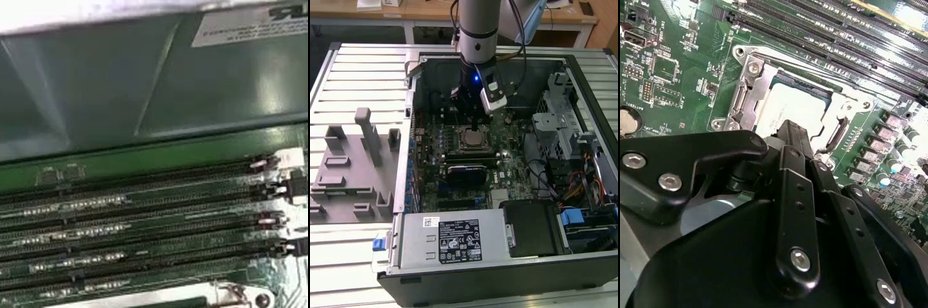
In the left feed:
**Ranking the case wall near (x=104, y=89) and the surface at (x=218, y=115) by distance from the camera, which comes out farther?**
surface at (x=218, y=115)

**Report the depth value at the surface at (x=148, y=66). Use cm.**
10.6

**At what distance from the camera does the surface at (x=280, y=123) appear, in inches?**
7.9

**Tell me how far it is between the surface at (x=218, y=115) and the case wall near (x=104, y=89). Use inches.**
2.3

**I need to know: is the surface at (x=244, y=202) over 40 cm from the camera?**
Nope

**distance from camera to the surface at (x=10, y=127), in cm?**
14.6

